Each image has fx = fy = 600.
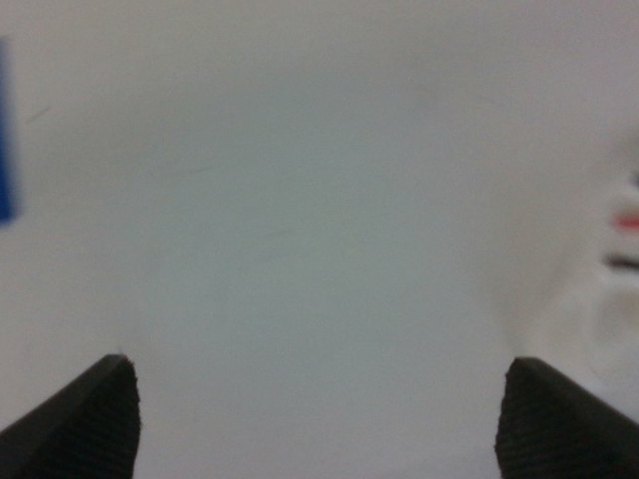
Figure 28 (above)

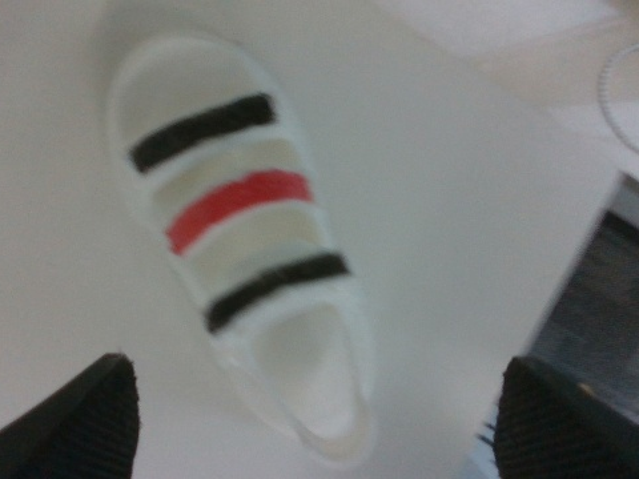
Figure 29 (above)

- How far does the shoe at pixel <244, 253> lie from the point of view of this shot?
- 172 millimeters.
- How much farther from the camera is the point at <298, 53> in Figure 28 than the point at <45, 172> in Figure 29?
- 145 millimeters.
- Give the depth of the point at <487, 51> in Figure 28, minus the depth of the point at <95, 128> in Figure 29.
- 132 millimeters.
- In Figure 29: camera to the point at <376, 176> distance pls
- 212 millimeters.
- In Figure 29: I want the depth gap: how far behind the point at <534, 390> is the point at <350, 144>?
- 103 millimeters.
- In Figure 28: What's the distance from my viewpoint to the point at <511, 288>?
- 310 millimeters.
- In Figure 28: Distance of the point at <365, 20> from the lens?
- 331 millimeters.
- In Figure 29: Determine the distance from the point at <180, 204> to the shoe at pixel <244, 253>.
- 24 millimeters.
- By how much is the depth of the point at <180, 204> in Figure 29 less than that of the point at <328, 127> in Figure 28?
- 154 millimeters.
